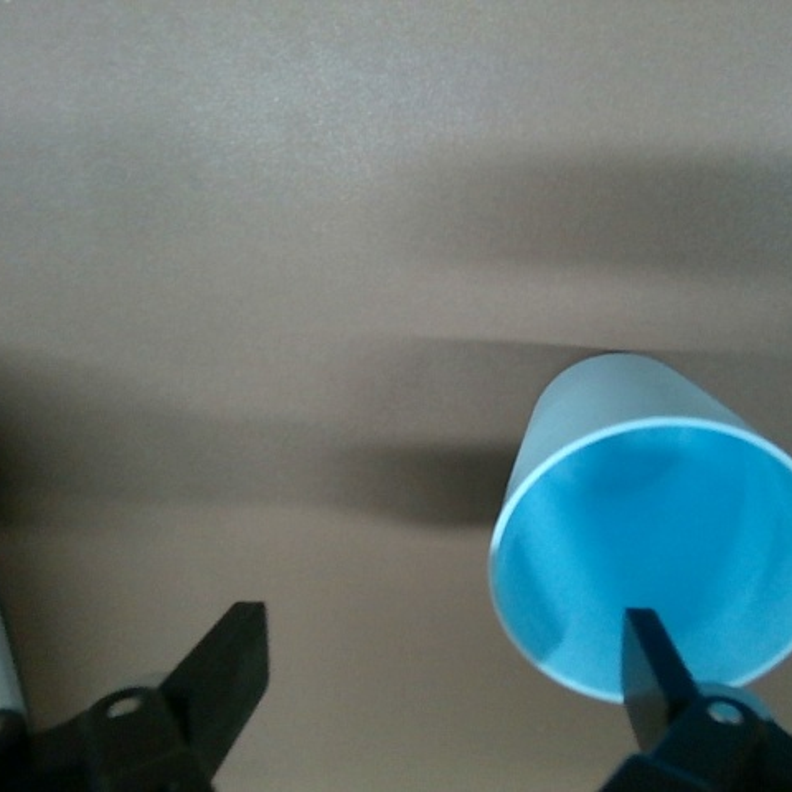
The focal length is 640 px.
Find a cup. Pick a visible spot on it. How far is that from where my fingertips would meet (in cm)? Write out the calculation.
Where the fingertips would meet: at (445, 644), depth: about 16.4 cm
Cup: at (647, 502), depth: about 22.1 cm
Forward = object depth - fingertip depth = 22.1 - 16.4 = 5.7 cm
Right of the fingertips: about 6.6 cm
Down from the fingertips: about -2.8 cm
Straight-line distance = sqrt(forward^2 + right^2 + down^2) = sqrt(5.7^2 + 6.6^2 + (-2.8)^2) = 9.2 cm
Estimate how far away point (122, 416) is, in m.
0.229
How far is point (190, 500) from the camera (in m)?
0.240
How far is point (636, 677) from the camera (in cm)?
13.8
